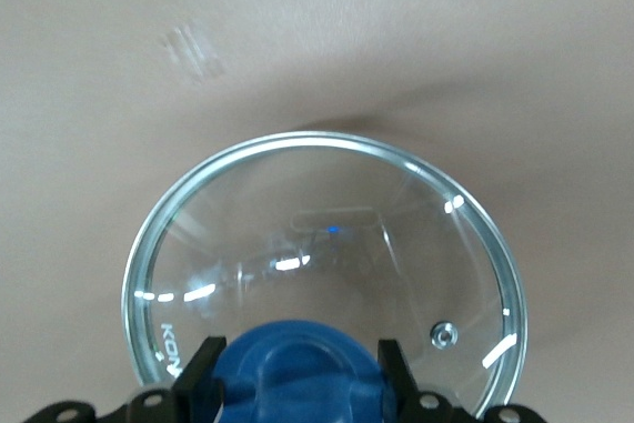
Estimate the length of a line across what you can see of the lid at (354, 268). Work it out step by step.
Physical size ≈ 17.2 cm
Edge pixels: (134, 248), (519, 284)
Apparent size = sqrt((519 - 134)^2 + (284 - 248)^2) = 387 px
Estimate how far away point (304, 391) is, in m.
0.133
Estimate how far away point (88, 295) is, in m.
0.267
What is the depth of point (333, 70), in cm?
21.8
